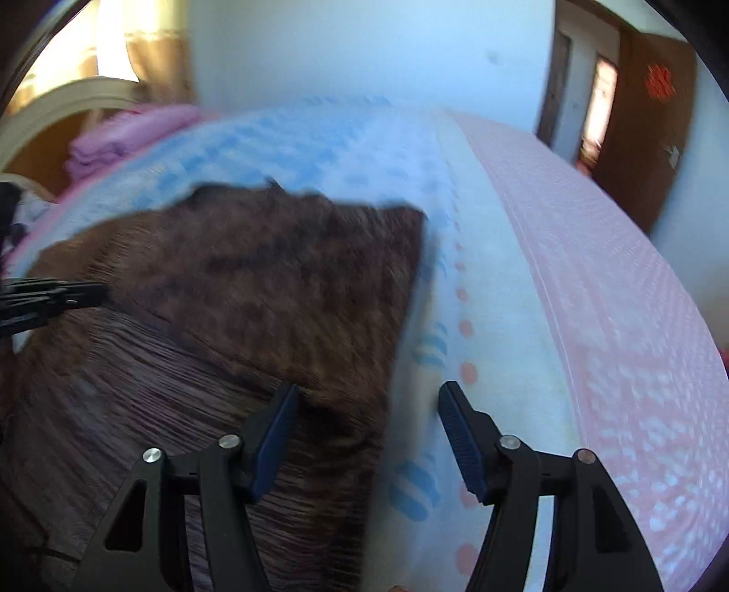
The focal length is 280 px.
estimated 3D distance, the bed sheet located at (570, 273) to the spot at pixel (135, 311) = 36.6 centimeters
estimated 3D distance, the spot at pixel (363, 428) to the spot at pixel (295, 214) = 18.0 centimeters
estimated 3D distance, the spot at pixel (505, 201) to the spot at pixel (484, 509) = 32.4 centimeters
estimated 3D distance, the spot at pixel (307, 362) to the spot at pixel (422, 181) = 27.2 centimeters
